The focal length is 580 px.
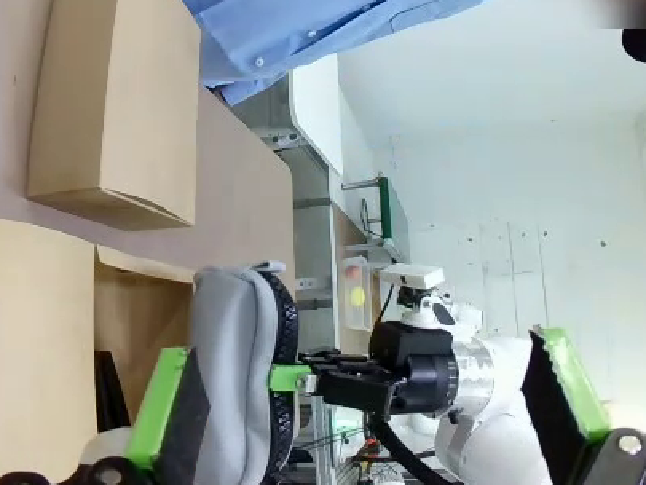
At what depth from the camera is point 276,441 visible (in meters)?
0.501

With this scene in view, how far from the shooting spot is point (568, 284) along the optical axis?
131.36 inches

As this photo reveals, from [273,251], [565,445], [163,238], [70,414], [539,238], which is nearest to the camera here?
[565,445]

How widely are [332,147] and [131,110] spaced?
1.428 meters

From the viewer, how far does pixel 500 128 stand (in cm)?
365.2

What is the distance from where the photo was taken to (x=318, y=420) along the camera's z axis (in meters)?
2.136

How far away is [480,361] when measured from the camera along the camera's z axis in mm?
570

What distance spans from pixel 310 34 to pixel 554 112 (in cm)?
313.4

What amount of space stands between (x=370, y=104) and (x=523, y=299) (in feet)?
4.993

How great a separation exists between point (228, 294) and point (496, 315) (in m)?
3.134

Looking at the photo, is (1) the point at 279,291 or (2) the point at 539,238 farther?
(2) the point at 539,238

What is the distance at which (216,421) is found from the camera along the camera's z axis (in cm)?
48.2

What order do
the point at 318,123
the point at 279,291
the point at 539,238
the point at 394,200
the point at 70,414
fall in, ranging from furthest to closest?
the point at 539,238
the point at 394,200
the point at 318,123
the point at 279,291
the point at 70,414

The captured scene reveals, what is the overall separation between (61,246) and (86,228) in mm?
172

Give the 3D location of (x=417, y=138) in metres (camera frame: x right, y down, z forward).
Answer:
(0.624, -0.690, 3.756)

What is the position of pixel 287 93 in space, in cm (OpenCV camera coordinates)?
(-10.0, -41.8, 158.9)

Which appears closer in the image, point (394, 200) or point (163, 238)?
point (163, 238)

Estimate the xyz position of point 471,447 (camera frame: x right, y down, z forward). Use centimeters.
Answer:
(15.2, 21.5, 56.4)

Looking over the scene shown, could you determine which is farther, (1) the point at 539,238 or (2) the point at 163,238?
(1) the point at 539,238

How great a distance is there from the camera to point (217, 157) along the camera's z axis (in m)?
0.895

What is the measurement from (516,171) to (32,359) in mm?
3551

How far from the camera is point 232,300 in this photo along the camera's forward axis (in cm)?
48.7

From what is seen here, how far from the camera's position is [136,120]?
499 millimetres
